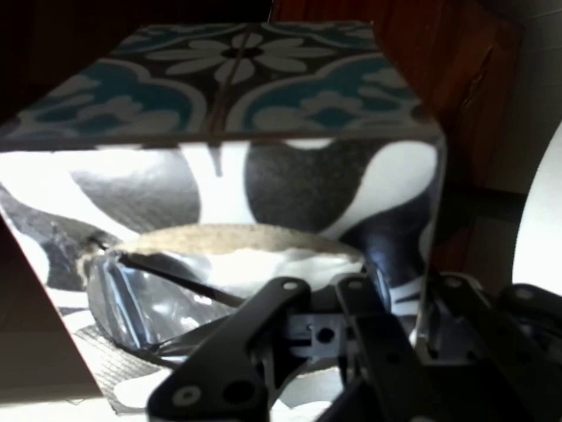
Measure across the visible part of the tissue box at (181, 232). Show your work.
True size ≈ 12.4 cm
Endpoints: (54, 306), (417, 98)
Size in pixels = √((417 - 54)² + (306 - 98)²) = 418 px
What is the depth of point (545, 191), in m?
0.254
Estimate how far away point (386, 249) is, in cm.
12.1
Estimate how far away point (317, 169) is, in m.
0.106
